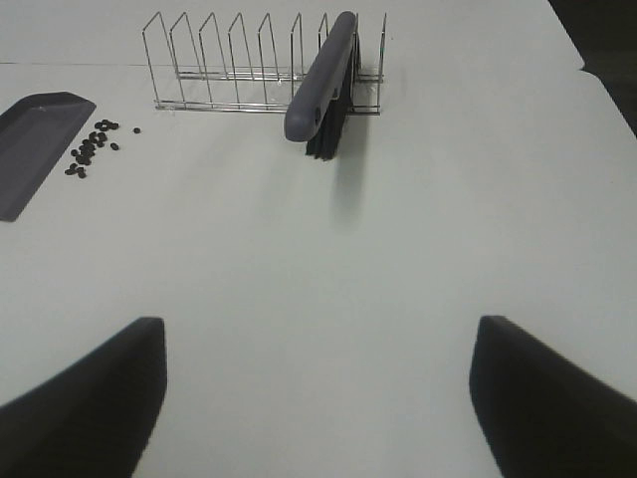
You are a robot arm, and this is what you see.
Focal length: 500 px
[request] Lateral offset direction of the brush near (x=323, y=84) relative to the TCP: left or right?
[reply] Right.
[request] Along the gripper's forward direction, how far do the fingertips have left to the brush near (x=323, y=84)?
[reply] 0.366 meters.
